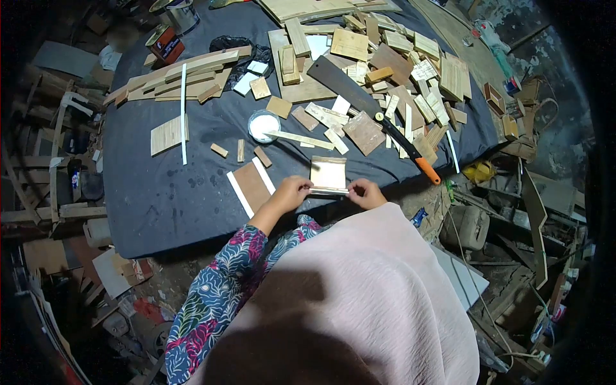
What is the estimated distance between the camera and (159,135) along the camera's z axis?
0.540 m

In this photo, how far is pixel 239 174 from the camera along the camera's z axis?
541 mm

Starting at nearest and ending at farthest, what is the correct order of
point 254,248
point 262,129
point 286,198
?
point 254,248, point 286,198, point 262,129

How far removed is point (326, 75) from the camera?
533mm

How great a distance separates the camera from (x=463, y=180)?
1.309 meters

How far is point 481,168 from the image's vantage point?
1.078 metres

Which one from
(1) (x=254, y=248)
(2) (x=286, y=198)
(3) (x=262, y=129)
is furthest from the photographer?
(3) (x=262, y=129)

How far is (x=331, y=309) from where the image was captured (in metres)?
0.193

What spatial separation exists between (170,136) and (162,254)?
119.7 cm

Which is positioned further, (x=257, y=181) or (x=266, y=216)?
(x=257, y=181)

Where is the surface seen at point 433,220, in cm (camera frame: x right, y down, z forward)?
(103.6, 20.5, 128.2)

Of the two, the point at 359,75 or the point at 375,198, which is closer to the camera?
the point at 375,198

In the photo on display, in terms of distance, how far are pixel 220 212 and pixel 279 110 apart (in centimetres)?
34.9

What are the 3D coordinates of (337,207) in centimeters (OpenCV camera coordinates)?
(24.8, 8.7, 130.8)

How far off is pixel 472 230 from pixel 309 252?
1345mm

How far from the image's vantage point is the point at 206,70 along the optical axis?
1.717 feet

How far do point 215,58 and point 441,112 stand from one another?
82.3 cm

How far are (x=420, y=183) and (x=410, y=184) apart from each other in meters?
0.097

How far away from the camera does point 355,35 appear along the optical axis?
19.41 inches

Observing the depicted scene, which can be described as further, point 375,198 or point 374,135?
point 374,135

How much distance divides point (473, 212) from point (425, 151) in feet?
3.006

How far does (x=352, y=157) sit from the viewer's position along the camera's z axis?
56.0 centimetres

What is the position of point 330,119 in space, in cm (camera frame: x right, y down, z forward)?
(9.0, -22.1, 55.2)
